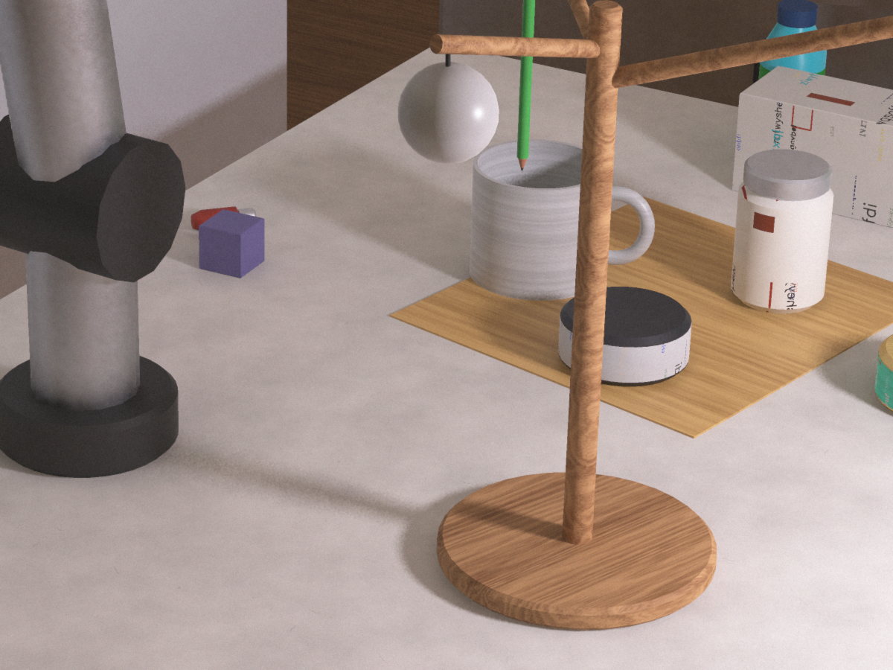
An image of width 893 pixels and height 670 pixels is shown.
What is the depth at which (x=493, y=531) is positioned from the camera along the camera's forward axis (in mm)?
1563

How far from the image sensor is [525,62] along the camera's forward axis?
161.4cm

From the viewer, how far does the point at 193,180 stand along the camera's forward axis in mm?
2342

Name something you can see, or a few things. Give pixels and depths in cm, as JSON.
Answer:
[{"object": "ball", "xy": [448, 112], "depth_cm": 134.9}, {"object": "block", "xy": [231, 243], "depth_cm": 188.6}]

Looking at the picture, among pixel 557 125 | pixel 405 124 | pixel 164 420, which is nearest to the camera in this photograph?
pixel 405 124

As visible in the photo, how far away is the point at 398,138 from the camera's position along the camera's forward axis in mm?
2135

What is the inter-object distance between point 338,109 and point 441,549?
71.3cm

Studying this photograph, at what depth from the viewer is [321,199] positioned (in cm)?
202.2

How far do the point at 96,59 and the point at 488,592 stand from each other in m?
0.369

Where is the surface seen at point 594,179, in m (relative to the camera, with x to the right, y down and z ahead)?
(0.078, -0.082, 1.455)

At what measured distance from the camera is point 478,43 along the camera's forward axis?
53.74 inches

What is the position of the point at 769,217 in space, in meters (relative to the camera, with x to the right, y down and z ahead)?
(0.215, -0.078, 1.829)

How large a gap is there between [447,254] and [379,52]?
2.850 metres

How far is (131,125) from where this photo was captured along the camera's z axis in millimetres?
2237

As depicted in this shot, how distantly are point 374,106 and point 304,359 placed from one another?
0.457 m

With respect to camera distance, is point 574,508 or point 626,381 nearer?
point 574,508

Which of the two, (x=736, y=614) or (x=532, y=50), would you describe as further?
(x=736, y=614)

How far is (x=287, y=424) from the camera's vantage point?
5.588ft
